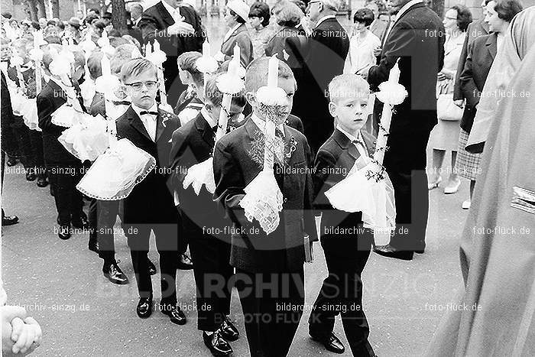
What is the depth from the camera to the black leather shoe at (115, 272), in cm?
432.4
